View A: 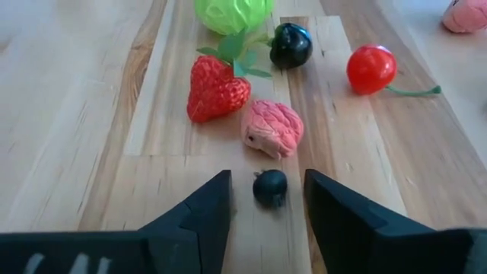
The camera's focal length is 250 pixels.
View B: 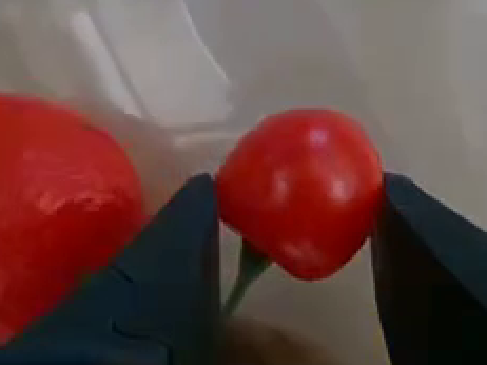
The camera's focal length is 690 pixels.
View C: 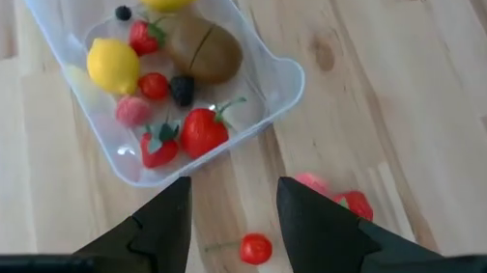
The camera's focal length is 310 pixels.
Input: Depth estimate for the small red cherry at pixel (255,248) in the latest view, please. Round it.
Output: I'd estimate 24 centimeters.
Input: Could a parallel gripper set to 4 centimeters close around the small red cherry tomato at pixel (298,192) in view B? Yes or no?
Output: Yes.
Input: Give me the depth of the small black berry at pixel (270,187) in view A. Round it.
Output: 10 centimeters from the camera.
